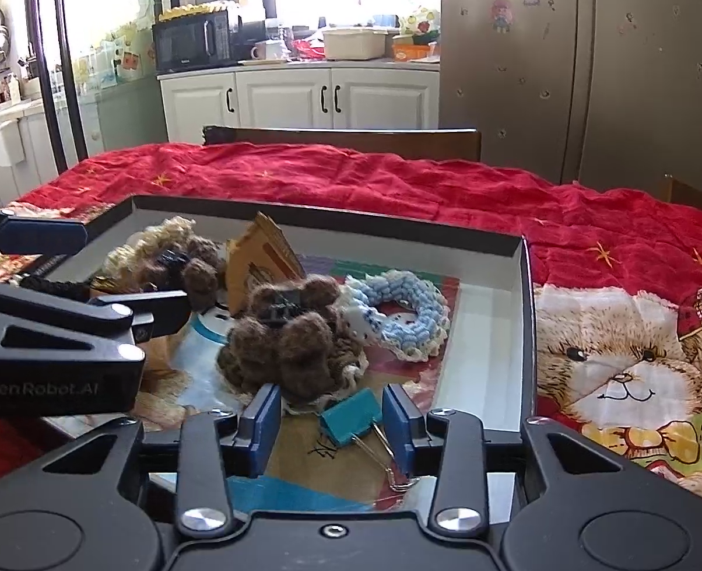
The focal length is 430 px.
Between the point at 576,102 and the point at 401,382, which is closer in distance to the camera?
the point at 401,382

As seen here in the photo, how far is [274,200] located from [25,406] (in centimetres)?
34.5

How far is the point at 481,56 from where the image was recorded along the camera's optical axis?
1.08m

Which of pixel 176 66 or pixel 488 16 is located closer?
pixel 488 16

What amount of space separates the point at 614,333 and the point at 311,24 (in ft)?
6.90

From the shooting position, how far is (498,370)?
211mm

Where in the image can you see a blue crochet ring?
(406, 317)

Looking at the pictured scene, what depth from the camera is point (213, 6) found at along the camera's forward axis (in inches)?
63.76

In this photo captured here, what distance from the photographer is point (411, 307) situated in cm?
25.0

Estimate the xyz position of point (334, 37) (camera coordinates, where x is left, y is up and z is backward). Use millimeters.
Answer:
(58, 1027, -1589)

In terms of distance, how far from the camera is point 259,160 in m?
0.51

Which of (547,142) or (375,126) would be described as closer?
(547,142)

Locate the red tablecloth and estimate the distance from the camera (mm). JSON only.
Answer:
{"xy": [393, 183], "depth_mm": 432}

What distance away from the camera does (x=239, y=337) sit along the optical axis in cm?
17.7

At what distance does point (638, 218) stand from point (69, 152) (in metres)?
2.05

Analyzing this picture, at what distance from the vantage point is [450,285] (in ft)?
0.89

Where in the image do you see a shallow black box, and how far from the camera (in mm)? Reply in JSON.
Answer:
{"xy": [526, 328], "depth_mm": 201}

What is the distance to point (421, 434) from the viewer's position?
100 millimetres

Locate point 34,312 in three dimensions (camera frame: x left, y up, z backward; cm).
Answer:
(9.4, -0.8, -10.5)

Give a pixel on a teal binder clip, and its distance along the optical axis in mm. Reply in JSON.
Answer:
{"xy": [351, 418], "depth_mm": 181}

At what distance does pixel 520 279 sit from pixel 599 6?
1.16 meters
